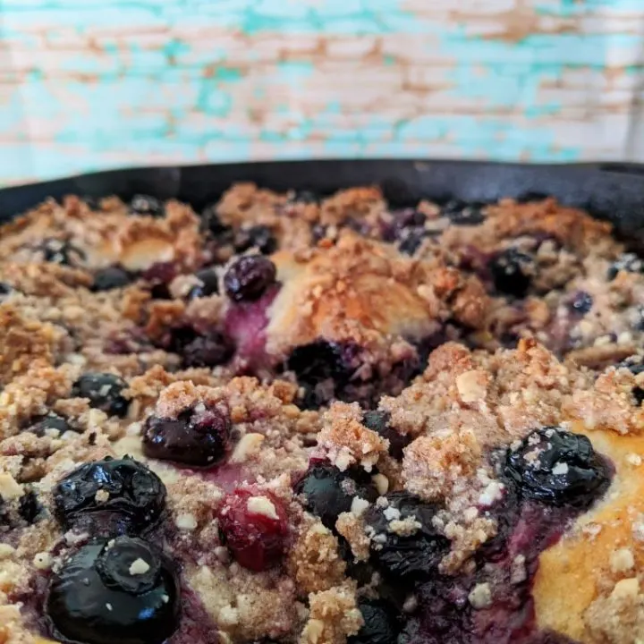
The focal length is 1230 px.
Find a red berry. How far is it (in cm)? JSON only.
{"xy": [254, 528], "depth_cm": 15.4}
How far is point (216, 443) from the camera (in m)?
0.168
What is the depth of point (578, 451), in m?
0.157
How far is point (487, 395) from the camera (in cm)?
17.6
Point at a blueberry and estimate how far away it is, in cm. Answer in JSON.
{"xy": [110, 497], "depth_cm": 15.5}
